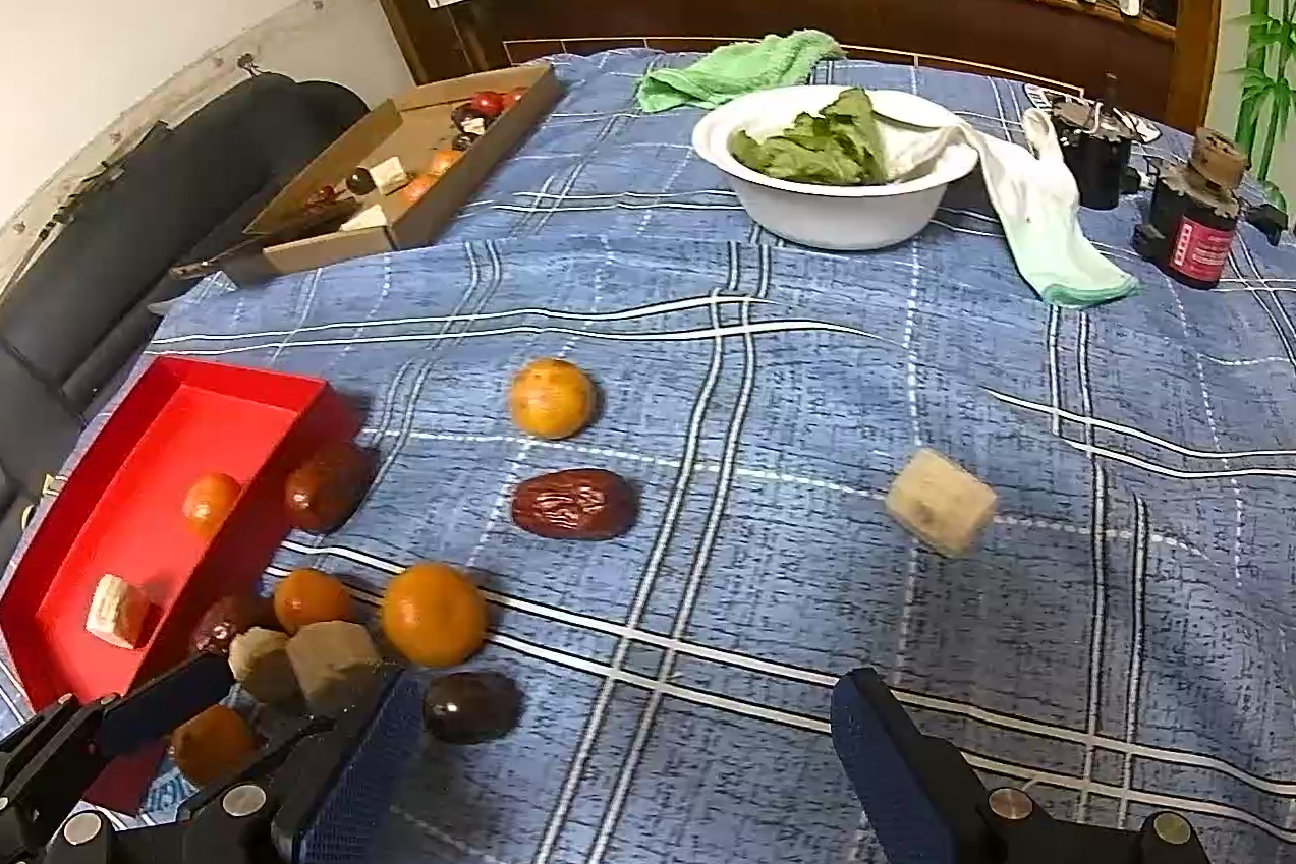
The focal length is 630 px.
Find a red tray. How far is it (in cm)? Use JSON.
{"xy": [188, 419], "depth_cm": 35.7}
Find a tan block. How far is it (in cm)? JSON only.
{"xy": [936, 497], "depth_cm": 18.0}
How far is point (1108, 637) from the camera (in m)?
0.157
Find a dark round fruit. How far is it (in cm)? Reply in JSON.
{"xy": [471, 703], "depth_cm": 18.4}
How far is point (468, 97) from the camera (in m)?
0.541
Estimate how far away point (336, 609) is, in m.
0.216
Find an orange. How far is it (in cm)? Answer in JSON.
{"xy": [432, 608], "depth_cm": 19.5}
